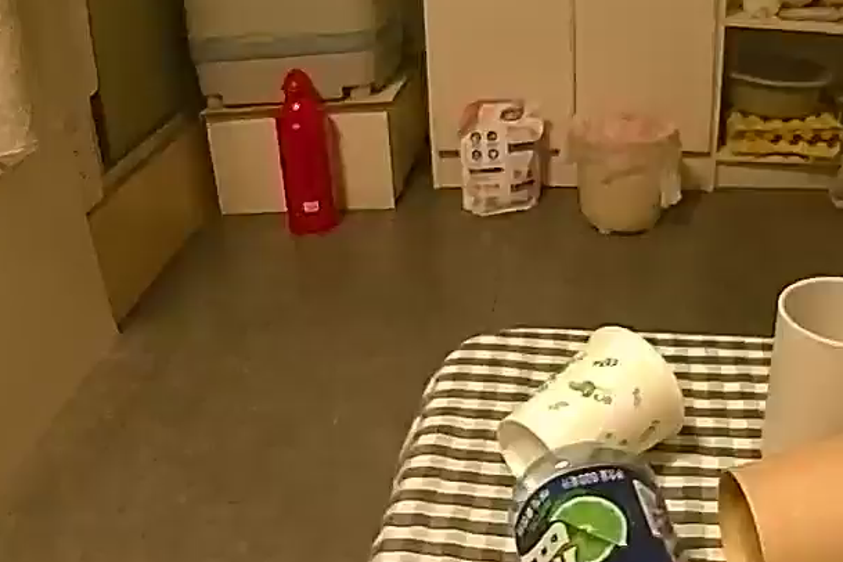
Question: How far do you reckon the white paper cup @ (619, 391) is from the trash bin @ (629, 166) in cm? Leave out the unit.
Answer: 143.9

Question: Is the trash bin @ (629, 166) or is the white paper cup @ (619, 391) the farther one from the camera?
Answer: trash bin

